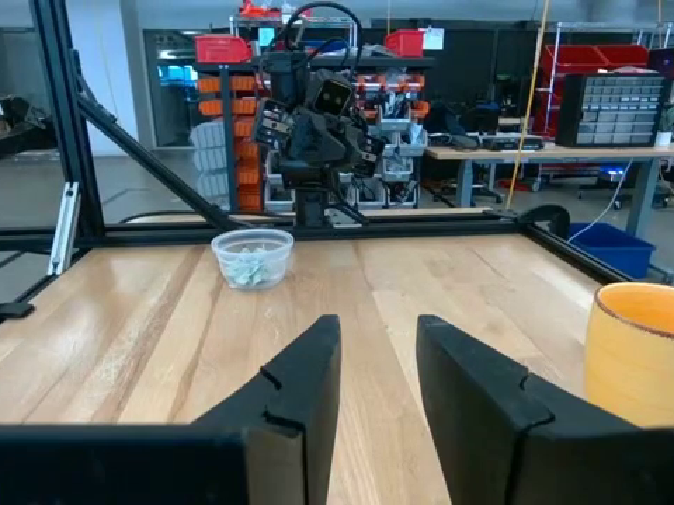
Prompt: Tell which is farther away: the surface at column 575, row 411 or the surface at column 44, row 246.
Response: the surface at column 44, row 246

Prompt: Tell which is farther away: the surface at column 421, row 94 or the surface at column 110, row 418.
Response: the surface at column 421, row 94

Prompt: Tell which is farther away: the surface at column 428, row 379 or the surface at column 652, row 131.
Response: the surface at column 652, row 131

